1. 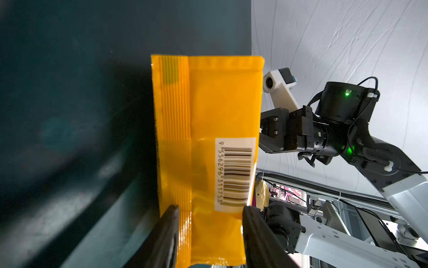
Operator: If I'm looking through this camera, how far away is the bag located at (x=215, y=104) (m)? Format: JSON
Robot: {"answer_m": 0.080}
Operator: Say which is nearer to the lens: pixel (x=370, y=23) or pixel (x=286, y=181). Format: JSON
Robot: {"answer": "pixel (x=370, y=23)"}
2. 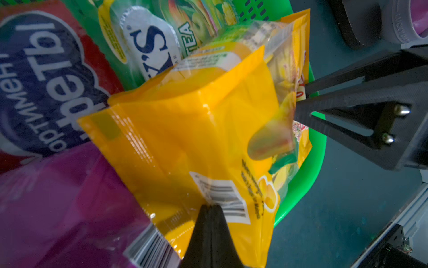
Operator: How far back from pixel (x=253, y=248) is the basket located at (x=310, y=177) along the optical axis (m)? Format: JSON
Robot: {"answer_m": 0.072}
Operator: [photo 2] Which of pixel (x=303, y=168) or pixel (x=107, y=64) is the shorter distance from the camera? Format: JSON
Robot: {"answer": "pixel (x=107, y=64)"}
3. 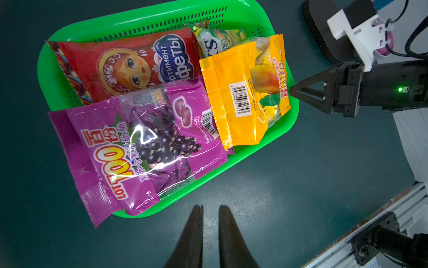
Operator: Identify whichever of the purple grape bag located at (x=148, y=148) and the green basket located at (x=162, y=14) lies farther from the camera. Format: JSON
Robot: {"answer": "green basket"}
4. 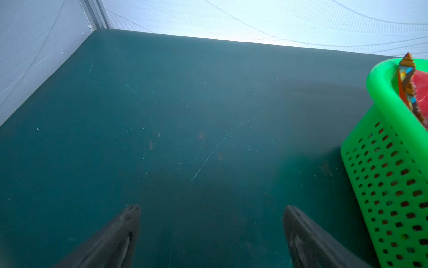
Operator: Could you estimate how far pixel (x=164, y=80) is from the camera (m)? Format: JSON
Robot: {"answer_m": 0.260}
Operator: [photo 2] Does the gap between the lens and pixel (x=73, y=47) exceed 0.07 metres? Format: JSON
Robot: {"answer": true}
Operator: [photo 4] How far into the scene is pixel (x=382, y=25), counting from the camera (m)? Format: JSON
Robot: {"answer_m": 0.338}
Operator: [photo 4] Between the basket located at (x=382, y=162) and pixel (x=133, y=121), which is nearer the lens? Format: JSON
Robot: {"answer": "basket located at (x=382, y=162)"}
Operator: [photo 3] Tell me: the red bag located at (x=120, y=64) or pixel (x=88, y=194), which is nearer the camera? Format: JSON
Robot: {"answer": "pixel (x=88, y=194)"}
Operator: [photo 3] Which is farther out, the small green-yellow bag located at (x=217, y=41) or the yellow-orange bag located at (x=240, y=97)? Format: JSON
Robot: {"answer": "small green-yellow bag"}
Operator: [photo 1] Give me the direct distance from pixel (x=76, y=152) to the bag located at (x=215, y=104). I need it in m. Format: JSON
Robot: {"answer_m": 0.069}
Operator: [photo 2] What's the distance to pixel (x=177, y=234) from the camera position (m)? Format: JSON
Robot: {"answer_m": 0.097}
